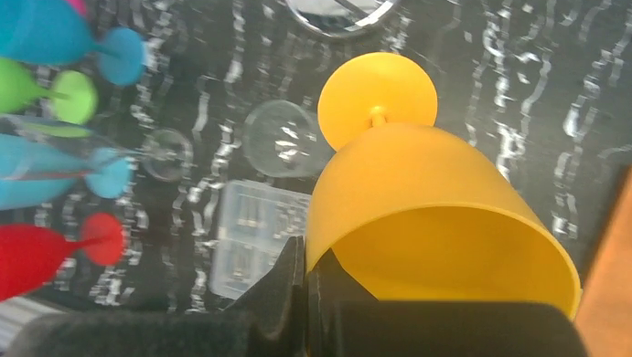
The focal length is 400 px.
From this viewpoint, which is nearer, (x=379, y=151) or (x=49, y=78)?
(x=379, y=151)

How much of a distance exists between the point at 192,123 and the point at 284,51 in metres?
0.15

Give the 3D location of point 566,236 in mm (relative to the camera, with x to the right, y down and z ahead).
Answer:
(250, 58, 392)

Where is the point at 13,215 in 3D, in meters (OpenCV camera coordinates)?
(-0.464, 0.057, 0.597)

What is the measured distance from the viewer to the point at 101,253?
1.804 ft

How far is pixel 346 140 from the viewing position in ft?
0.85

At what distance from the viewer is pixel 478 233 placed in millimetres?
150

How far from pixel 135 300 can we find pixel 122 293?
0.080ft

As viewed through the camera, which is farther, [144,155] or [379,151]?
[144,155]

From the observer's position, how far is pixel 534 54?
0.40 m

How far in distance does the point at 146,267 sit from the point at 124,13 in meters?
0.34

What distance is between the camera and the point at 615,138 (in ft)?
1.24

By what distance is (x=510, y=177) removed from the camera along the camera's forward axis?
0.41 metres

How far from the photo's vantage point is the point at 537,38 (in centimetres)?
39.6

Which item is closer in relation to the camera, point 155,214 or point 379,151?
point 379,151

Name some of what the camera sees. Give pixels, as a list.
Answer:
- yellow wine glass (437,219)

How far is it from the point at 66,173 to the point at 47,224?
10.95 inches

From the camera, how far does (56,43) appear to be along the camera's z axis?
0.40 metres
